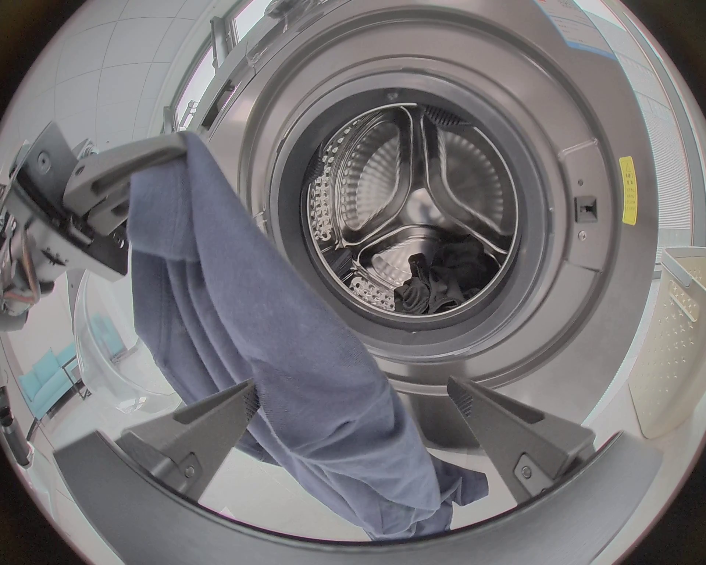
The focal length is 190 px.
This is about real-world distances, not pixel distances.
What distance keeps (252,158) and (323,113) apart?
0.446ft

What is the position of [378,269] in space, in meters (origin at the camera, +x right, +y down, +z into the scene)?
(0.072, -0.034, 0.552)

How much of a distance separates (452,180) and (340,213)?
312 mm

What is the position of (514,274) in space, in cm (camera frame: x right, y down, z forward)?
(15.5, -0.7, 15.0)

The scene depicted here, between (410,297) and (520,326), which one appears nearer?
(520,326)

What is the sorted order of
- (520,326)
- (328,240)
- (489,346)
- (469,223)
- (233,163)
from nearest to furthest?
(520,326), (489,346), (233,163), (469,223), (328,240)

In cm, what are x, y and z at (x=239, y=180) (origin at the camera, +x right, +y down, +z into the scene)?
(-17.8, -15.7, 24.9)

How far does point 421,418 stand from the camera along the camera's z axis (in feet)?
0.907

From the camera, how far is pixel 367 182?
0.468m

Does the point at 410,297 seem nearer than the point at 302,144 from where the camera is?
No

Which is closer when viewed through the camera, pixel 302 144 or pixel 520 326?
pixel 520 326

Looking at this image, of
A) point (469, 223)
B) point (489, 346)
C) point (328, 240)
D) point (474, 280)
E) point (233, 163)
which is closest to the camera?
point (489, 346)

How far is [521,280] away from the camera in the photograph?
0.440 feet

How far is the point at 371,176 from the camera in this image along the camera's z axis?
456 millimetres

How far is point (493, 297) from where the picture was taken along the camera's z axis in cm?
19.5

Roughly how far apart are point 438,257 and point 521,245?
28.1 centimetres

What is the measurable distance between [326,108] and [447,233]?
356 mm

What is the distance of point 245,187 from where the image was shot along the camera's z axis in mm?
252

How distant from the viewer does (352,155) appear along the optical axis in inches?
17.87

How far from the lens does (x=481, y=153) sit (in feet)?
1.011

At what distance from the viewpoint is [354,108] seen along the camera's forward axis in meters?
0.159

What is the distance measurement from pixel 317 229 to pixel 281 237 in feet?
0.820

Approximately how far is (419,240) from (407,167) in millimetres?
174
